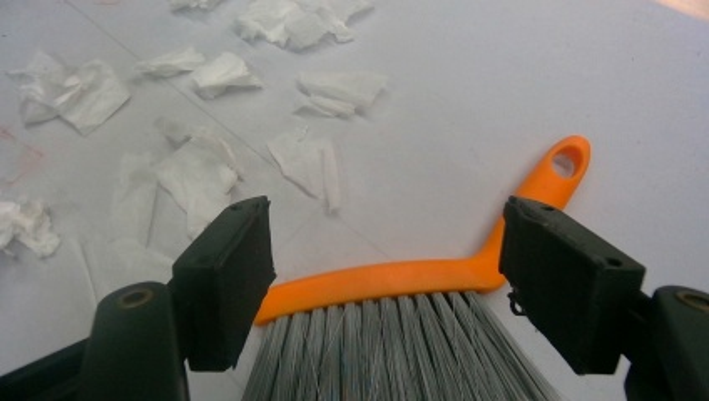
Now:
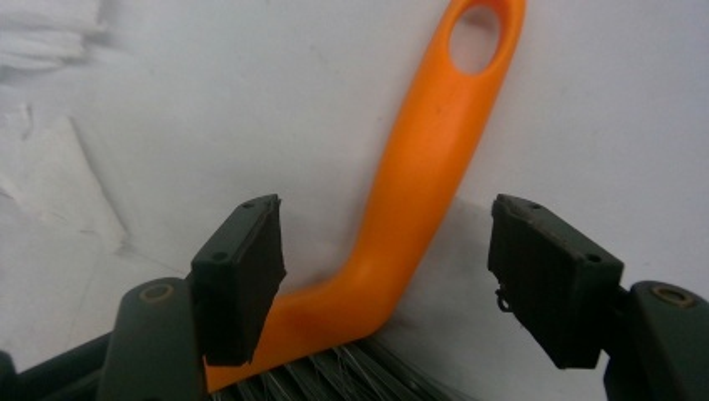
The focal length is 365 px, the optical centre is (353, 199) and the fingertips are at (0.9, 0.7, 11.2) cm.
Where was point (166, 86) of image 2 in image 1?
[386, 141]
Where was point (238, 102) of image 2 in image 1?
[424, 161]
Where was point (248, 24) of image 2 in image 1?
[439, 128]
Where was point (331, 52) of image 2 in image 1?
[481, 154]
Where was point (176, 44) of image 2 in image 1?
[398, 125]
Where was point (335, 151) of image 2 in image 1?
[474, 200]
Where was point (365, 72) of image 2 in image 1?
[498, 168]
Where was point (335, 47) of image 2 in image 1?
[483, 152]
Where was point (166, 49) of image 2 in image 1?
[392, 126]
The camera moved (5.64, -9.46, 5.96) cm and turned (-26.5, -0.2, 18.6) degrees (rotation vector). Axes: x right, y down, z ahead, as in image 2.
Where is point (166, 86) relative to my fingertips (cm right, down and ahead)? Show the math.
Match in image 1: (386, 141)
Lens distortion: small
Without the rotation = (386, 141) rotated by (26.5, 0.2, -18.6) degrees = (338, -69)
Shift in x = 338 - 166 = 172 px
Pixels from centre = 338 - 353 = -15 px
Depth = (focal length * move right - pixels from centre * move ahead) / shift = (365 * 5.64 - (-15) * 5.96) / 172 = (2058.6 - (-89.4)) / 172 = 2148 / 172 = 12.5 cm
Right of the camera = (x - centre x) * depth / focal length = (166 - 353) * 12.5 / 365 = -6.4 cm
Down from the camera = (y - centre y) * depth / focal length = (86 - 199) * 12.5 / 365 = -3.9 cm
From the fingertips = (right, down, depth) - fingertips = (-6.4, -3.9, 12.5) - (0.9, 0.7, 11.2) = (-7.3, -4.6, 1.3) cm
Between the fingers? no
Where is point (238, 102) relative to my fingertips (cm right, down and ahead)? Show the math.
Match in image 1: (424, 161)
Lens distortion: small
Without the rotation = (424, 161) rotated by (26.5, 0.2, -18.6) degrees = (389, -57)
Shift in y = -57 - 102 = -159 px
Pixels from centre = -57 - 199 = -256 px
Depth = (focal length * move down - pixels from centre * move ahead) / shift = (365 * (-9.46) - (-256) * 5.96) / (-159) = (-3452.9 - (-1525.76)) / (-159) = -1927.14 / (-159) = 12.1 cm
Right of the camera = (x - centre x) * depth / focal length = (238 - 353) * 12.1 / 365 = -3.8 cm
Down from the camera = (y - centre y) * depth / focal length = (102 - 199) * 12.1 / 365 = -3.2 cm
From the fingertips = (right, down, depth) - fingertips = (-3.8, -3.2, 12.1) - (0.9, 0.7, 11.2) = (-4.7, -3.9, 0.9) cm
Between the fingers? no
